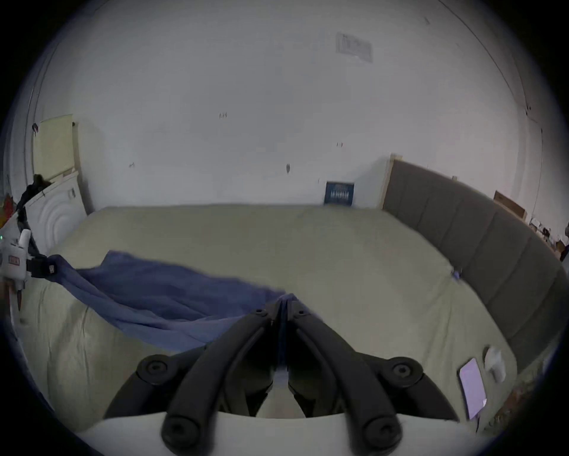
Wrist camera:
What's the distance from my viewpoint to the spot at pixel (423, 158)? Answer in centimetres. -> roughly 83.3 cm
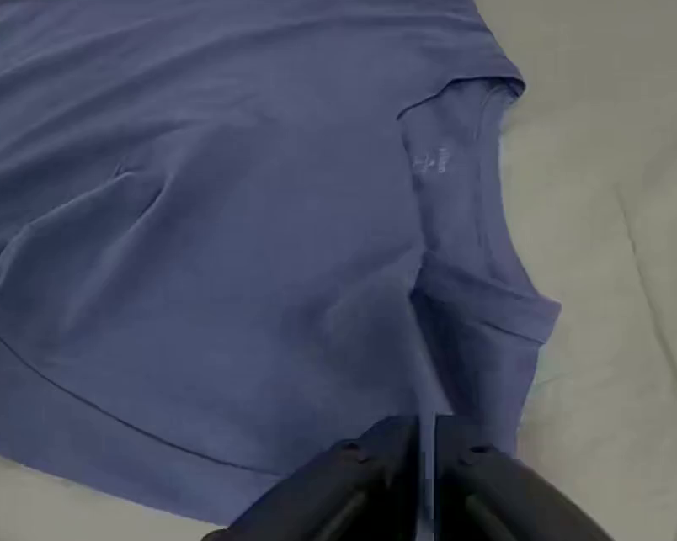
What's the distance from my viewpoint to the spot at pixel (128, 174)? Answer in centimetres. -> roughly 24.6 cm
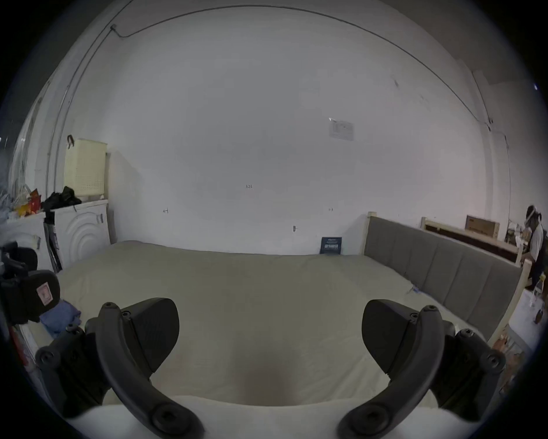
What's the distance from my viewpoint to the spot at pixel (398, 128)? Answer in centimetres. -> roughly 112.3 cm
